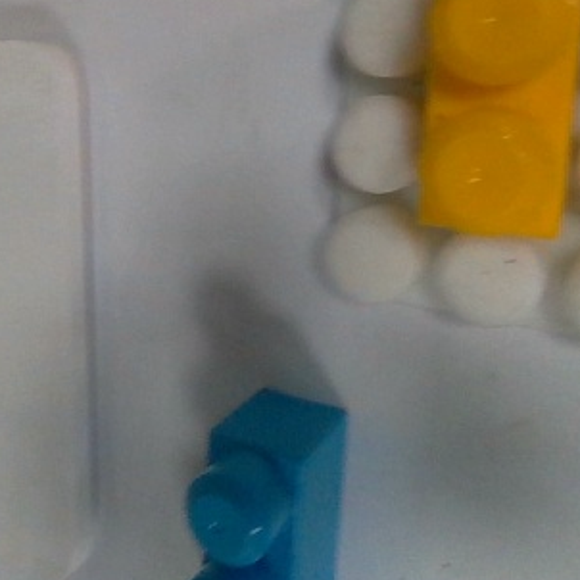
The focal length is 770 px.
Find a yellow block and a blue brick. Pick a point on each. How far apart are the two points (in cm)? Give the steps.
Yellow block: pixel (507, 18), depth ≈ 19.3 cm
Blue brick: pixel (264, 502), depth ≈ 22.7 cm
Offset across the image ≈ 14.9 cm
Depth offset = 22.7 − 19.3 = 3.4 cm
Total distance = √(offset across the image² + depth offset²) = √(14.9² + 3.4²) = 15.3 cm
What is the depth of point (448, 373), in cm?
24.5
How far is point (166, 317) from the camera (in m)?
0.314
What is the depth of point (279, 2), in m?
0.275
